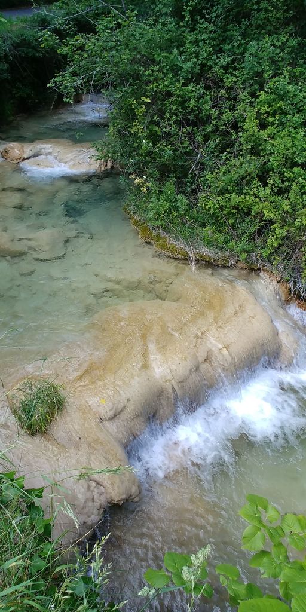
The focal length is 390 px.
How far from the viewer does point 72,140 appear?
10.9 m

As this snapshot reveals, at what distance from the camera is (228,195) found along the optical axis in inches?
226

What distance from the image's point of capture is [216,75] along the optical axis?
19.9 feet

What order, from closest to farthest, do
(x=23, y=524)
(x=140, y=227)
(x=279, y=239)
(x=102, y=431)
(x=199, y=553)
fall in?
(x=199, y=553) → (x=23, y=524) → (x=102, y=431) → (x=279, y=239) → (x=140, y=227)

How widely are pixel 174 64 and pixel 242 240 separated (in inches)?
114

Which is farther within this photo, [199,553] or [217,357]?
[217,357]

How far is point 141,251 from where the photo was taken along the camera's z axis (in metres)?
6.27

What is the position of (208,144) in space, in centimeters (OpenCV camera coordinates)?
(87, -254, 622)

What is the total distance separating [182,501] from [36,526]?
6.30 ft

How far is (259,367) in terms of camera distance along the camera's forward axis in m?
4.93

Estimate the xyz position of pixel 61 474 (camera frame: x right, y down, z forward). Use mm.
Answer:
(-725, 1334, 3119)

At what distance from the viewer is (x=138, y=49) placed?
589 centimetres

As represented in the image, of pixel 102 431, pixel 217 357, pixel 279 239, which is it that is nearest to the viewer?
pixel 102 431

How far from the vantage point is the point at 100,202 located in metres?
7.73

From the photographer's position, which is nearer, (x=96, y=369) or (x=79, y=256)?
(x=96, y=369)

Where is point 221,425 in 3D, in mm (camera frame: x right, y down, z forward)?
(758, 1321, 4375)

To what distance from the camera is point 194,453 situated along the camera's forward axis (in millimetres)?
4059

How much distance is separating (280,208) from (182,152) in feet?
6.36

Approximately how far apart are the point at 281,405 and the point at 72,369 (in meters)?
2.46

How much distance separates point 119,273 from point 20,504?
13.0ft

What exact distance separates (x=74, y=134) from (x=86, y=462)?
10481 mm

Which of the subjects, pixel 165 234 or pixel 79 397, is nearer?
pixel 79 397

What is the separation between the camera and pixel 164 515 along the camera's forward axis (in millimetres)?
3500
